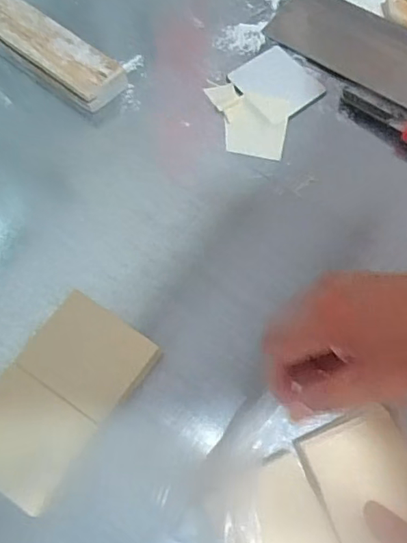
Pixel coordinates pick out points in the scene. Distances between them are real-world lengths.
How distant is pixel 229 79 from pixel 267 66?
4.7 cm

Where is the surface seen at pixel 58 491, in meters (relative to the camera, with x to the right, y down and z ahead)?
(-0.108, 0.165, 0.426)

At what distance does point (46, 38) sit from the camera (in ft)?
1.840

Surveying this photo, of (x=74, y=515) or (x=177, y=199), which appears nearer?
(x=74, y=515)

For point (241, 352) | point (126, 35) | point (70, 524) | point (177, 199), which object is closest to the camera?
point (70, 524)

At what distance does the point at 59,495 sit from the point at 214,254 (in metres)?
0.231

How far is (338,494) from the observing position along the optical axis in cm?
41.3

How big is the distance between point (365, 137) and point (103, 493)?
16.19 inches

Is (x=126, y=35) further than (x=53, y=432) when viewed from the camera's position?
Yes

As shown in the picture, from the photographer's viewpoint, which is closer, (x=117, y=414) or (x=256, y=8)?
(x=117, y=414)

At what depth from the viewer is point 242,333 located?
47.9cm

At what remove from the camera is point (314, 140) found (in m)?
0.551

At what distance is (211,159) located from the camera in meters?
0.545

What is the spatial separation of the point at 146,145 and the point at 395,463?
14.54 inches

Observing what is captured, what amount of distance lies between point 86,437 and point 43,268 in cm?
15.5

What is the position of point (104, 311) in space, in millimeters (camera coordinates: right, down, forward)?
(-84, 33, 469)

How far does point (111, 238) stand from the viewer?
512 millimetres

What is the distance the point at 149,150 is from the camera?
1.796ft

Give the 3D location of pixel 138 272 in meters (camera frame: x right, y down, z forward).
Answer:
(-0.059, 0.000, 0.501)

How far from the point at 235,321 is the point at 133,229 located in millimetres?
131

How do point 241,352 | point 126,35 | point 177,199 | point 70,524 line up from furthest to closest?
point 126,35 > point 177,199 > point 241,352 > point 70,524

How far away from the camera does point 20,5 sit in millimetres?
584

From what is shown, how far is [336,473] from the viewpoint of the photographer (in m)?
0.417
